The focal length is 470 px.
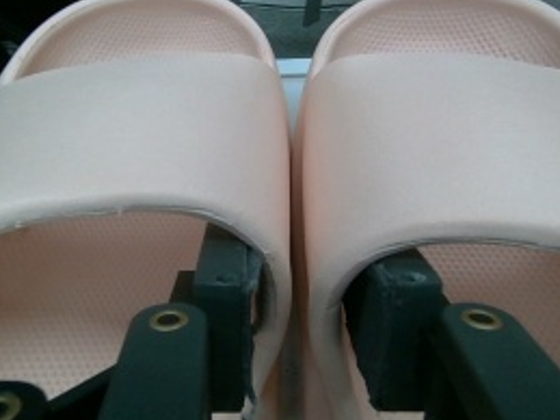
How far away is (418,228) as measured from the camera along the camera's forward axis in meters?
0.082

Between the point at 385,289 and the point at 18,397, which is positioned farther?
the point at 385,289

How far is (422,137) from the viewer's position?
3.80 inches

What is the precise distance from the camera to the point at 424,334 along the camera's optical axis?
0.076 metres

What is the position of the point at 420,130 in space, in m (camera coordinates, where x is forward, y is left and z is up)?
(0.098, -0.029, 0.016)

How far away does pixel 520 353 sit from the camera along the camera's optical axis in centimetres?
6.3

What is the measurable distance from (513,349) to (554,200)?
33 mm

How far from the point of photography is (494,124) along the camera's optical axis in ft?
0.320

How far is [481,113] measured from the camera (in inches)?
3.92

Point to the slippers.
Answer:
[126, 133]

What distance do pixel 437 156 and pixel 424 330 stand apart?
34 mm

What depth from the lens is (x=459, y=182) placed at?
0.087 metres

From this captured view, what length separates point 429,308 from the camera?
7.6cm

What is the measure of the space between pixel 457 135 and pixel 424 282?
0.116 feet

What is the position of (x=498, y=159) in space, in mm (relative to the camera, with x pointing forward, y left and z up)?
(91, -41, 10)
